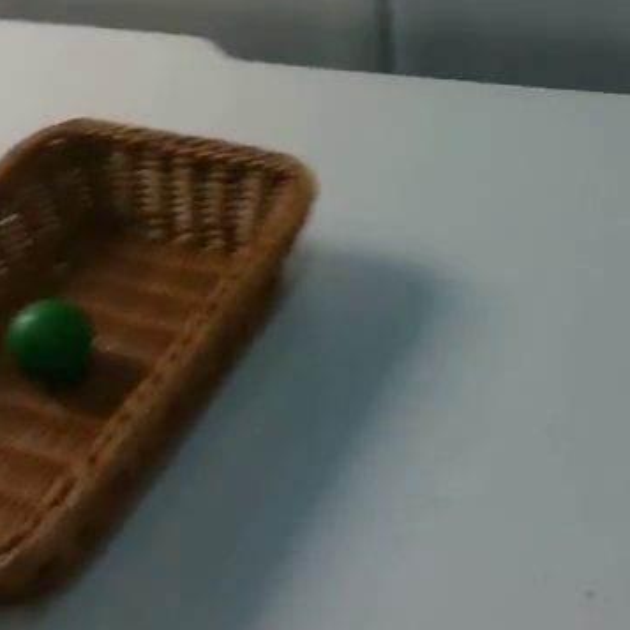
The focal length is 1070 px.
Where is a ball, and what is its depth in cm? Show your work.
Location: (50, 337)
Edge pixels: (32, 378), (70, 302)
Apparent size = √((70 − 32)² + (378 − 302)²) = 85 px
Actual size ≈ 4.4 cm
Depth = focal length × actual size ÷ apparent size = 1070 × 4.4 ÷ 85 = 55.4 cm
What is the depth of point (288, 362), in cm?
59.5
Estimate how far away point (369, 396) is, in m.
0.572
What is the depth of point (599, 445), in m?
0.536
